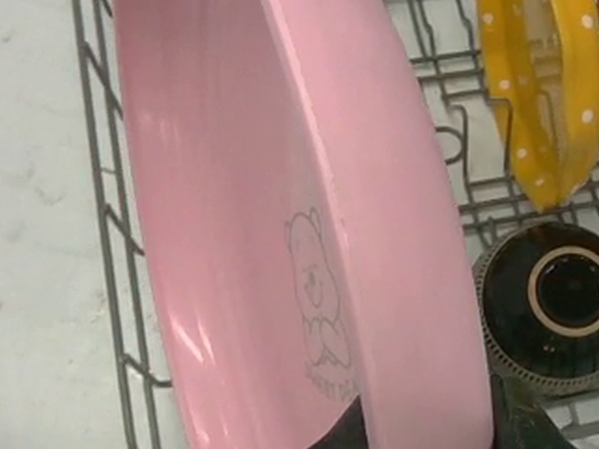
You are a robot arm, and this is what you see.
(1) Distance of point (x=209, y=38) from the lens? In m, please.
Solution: about 0.216 m
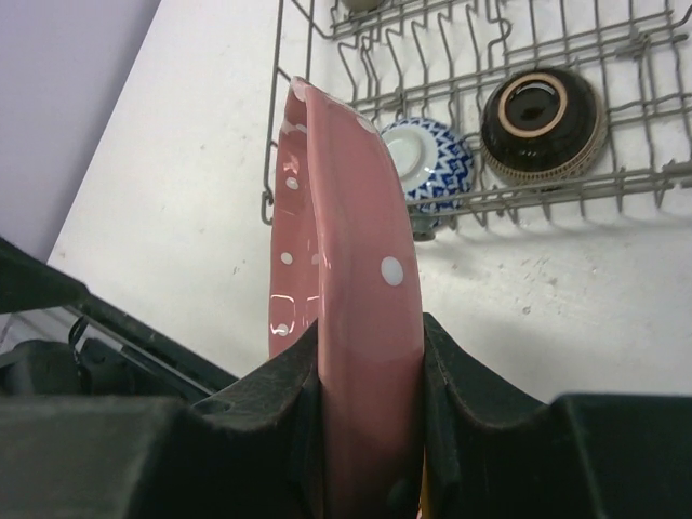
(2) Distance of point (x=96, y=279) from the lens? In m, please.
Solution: about 0.695 m
